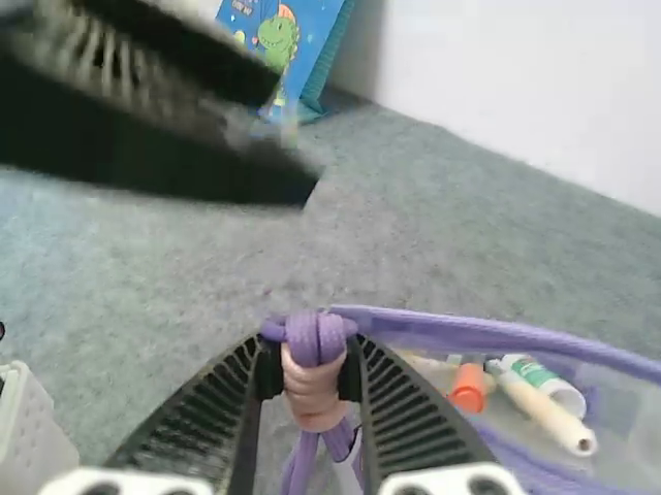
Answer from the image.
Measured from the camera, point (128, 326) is 343 millimetres away.
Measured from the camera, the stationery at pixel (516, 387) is 285 millimetres away.
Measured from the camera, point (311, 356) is 115 millimetres away.
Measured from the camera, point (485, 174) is 512 millimetres away.
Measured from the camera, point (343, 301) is 366 millimetres away.
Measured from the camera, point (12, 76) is 79 millimetres away.
